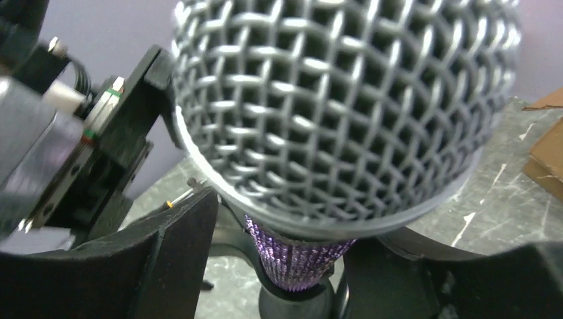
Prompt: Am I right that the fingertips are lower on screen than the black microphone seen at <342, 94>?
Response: yes

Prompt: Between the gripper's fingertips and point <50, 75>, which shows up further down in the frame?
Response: the gripper's fingertips

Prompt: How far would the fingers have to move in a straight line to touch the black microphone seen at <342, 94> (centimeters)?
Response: about 10.8 cm

